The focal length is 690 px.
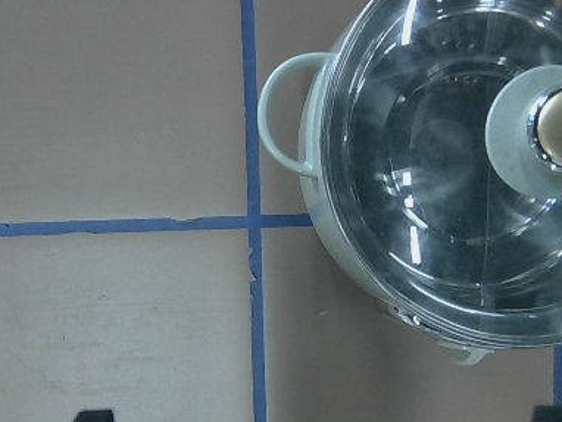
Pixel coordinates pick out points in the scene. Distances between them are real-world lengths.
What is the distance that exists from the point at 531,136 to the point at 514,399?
0.271 m

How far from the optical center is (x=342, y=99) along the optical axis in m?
0.402

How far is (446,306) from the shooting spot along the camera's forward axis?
40.6cm

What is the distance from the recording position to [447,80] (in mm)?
477

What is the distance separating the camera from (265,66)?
52.3cm

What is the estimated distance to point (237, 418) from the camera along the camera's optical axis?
0.532 meters

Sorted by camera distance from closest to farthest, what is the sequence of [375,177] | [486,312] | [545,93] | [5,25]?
[545,93], [486,312], [375,177], [5,25]

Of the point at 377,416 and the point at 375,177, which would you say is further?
the point at 377,416

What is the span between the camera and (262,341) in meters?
0.530

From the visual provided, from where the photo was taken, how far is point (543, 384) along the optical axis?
1.767 ft

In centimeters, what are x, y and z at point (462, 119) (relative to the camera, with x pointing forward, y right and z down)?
(48.6, 12.6, -6.3)

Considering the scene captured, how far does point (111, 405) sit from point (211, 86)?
0.847ft

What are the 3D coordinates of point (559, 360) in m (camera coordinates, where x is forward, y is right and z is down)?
(0.538, 0.220, 0.118)

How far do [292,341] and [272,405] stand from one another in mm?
53

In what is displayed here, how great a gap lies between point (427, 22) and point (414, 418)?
0.298 meters

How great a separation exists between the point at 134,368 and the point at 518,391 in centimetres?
30.3

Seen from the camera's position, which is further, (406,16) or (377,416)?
(377,416)

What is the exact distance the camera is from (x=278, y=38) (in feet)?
1.717

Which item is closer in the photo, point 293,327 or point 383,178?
point 383,178

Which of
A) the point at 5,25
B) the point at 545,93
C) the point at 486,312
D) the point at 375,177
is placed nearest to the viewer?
the point at 545,93

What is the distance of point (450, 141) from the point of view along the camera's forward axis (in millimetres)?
488

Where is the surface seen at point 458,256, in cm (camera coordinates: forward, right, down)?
(48.8, 12.5, 3.2)

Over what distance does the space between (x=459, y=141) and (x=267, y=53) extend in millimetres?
156
